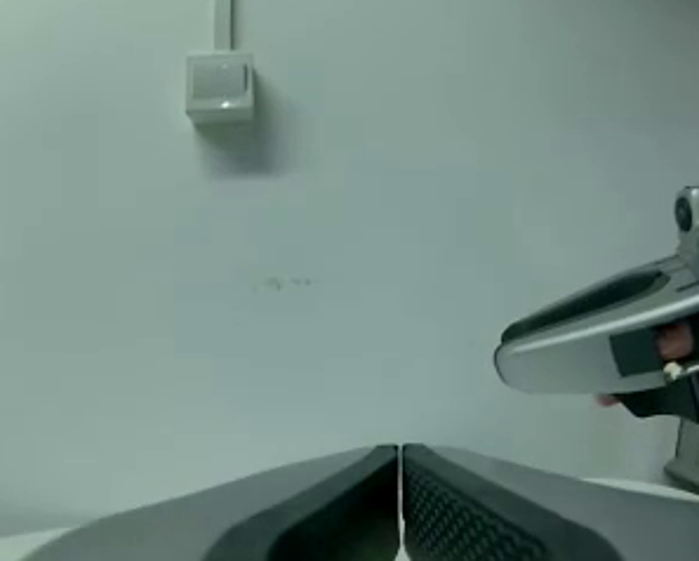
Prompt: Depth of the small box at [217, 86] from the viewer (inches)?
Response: ~16 in.

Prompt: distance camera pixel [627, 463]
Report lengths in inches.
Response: ~26 in.

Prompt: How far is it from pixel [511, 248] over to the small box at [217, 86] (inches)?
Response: ~20 in.

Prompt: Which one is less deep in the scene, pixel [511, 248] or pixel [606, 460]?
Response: Pixel [511, 248].

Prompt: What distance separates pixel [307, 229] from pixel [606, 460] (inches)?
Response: ~32 in.

